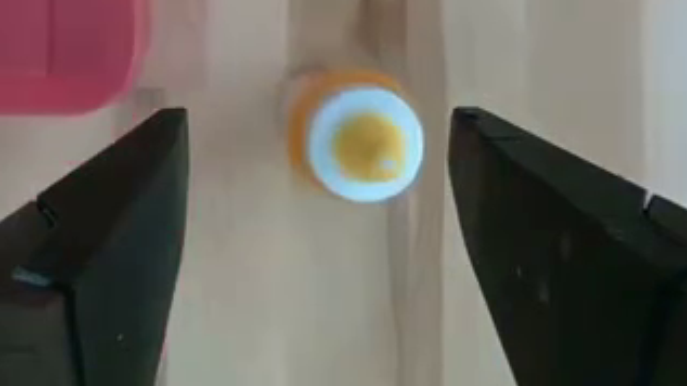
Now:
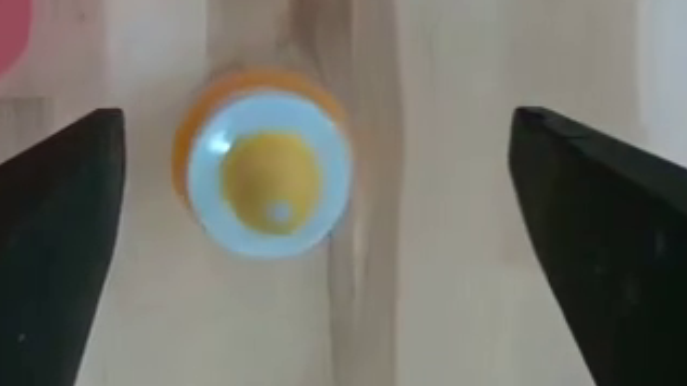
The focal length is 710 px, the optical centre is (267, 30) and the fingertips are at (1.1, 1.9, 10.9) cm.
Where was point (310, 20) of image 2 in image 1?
[374, 29]
